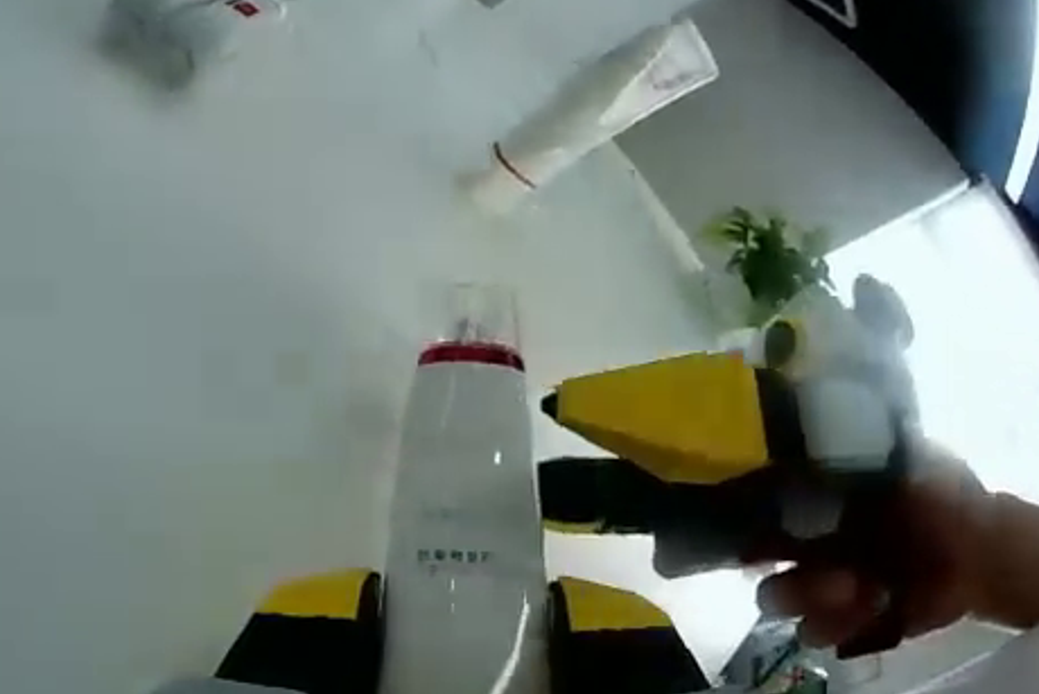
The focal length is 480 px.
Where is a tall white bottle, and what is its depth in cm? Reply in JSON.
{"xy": [461, 686], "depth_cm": 7.9}
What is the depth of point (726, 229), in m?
0.984
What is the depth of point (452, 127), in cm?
33.6
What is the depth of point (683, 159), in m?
2.522
